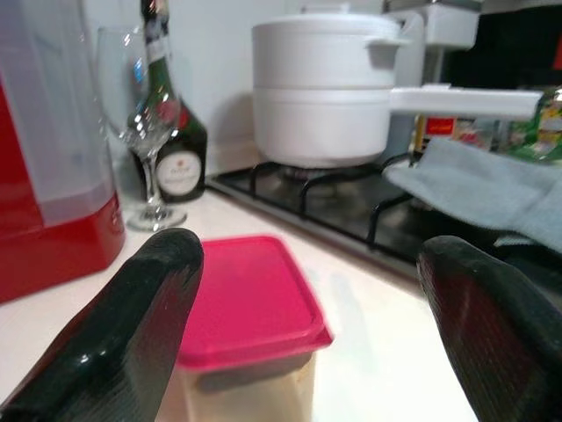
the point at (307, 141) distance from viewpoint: 42 centimetres.
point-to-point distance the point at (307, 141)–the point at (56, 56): 26 centimetres.
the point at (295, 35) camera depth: 38 centimetres.
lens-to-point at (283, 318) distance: 14 centimetres.
